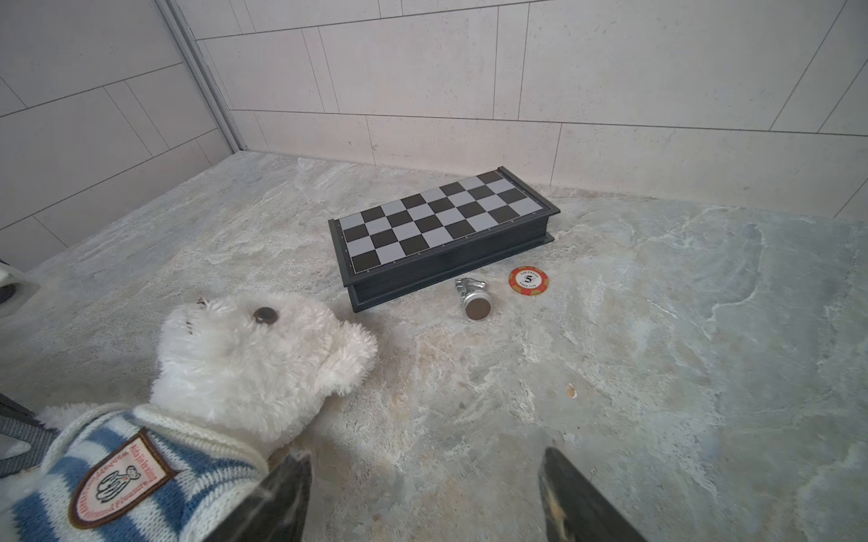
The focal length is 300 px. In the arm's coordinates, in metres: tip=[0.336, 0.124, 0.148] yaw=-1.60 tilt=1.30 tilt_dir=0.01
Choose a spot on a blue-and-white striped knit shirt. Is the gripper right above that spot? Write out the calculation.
Blue-and-white striped knit shirt: at (209, 478)
Spot straight below the gripper: below the picture
Offset right in the picture ≈ -0.115 m
Offset up in the picture ≈ 0.020 m
Picture right, in the arm's axes = (cos(yaw), sin(yaw)) = (cos(-1.60), sin(-1.60)) = (-0.029, -1.000)
Picture up, in the arm's axes = (-sin(yaw), cos(yaw)) = (1.000, -0.029)
Move = offset right * picture right + offset up * picture up = -0.115 * (-0.029, -1.000) + 0.020 * (1.000, -0.029) = (0.023, 0.114) m
New position = tip + move = (0.336, 0.124) + (0.023, 0.114) = (0.359, 0.238) m
Length of the move = sqrt(0.023^2 + 0.114^2) = 0.116 m
Lined up (within 0.02 m)? 0.116 >= 0.02, so no
